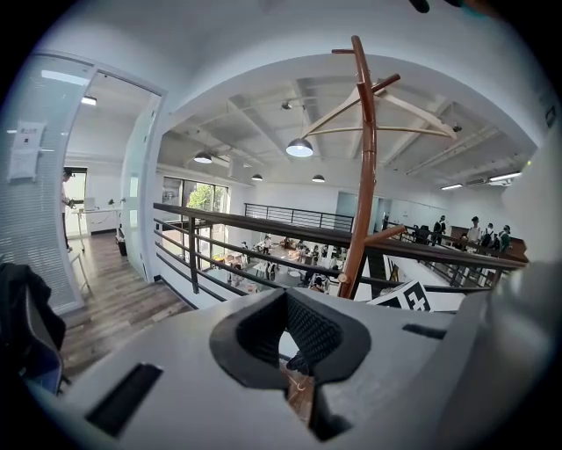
### Check whether the distance from the camera to the surface at x=340, y=206 exceeds 1000 centimetres.
No

### Nearer to camera: the surface at x=346, y=135, or the surface at x=341, y=214?
The surface at x=346, y=135

### Is it the case that the surface at x=302, y=219 is closer to the camera than the surface at x=219, y=158?
No

### Say which is nearer to the lens: the surface at x=251, y=105 or the surface at x=190, y=223.
The surface at x=190, y=223

### how far apart the surface at x=302, y=219 and the surface at x=346, y=135
Use centimetres. No need to be exact. Write numbers in words.
Three hundred ninety-one centimetres

